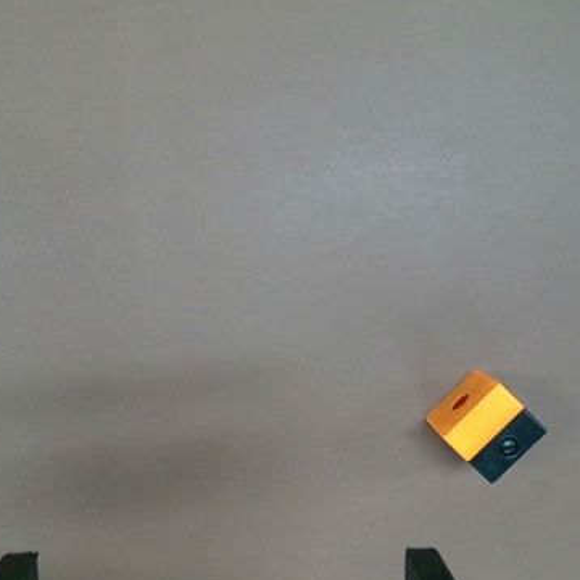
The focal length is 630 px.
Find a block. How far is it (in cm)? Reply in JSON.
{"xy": [482, 421], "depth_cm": 56.5}
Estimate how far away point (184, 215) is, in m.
0.62
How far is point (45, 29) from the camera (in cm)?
60.5
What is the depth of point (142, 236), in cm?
62.8
